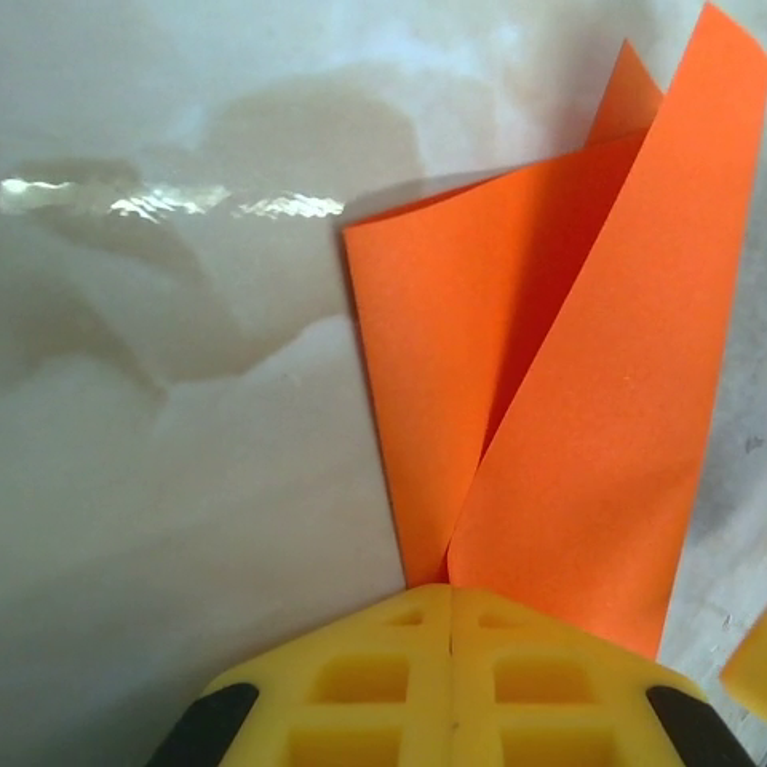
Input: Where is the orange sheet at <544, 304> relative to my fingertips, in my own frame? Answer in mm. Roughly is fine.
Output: 13 millimetres right, then 43 millimetres up, then 17 millimetres forward
